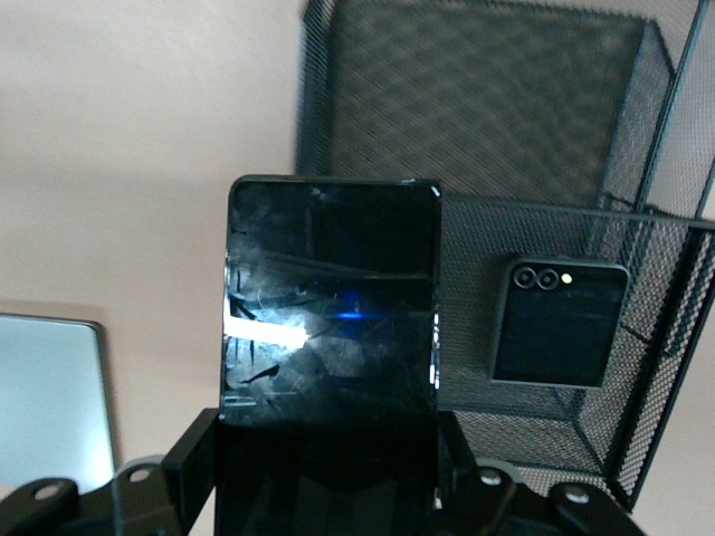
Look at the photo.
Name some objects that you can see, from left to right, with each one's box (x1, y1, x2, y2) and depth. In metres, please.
silver laptop: [0, 315, 115, 492], 0.464 m
black smartphone: [220, 176, 441, 434], 0.142 m
black mesh basket: [296, 0, 715, 217], 0.353 m
black mesh basket: [439, 194, 715, 507], 0.314 m
black smartphone: [492, 258, 629, 387], 0.259 m

